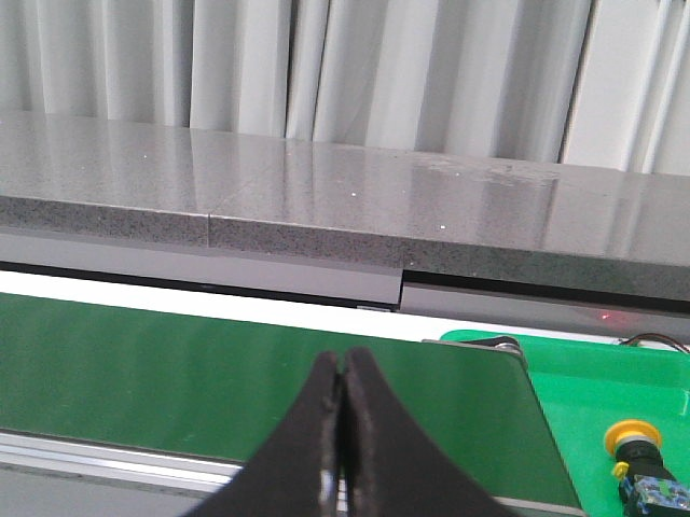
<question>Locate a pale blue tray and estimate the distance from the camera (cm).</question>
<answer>pale blue tray not visible</answer>
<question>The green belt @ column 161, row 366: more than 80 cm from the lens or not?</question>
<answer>no</answer>
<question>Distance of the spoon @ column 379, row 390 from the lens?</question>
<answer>spoon not visible</answer>
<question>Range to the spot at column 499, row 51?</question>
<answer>about 106.8 cm</answer>
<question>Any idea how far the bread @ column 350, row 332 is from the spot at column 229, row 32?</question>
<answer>no bread in view</answer>
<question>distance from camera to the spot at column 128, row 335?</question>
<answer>about 39.2 cm</answer>
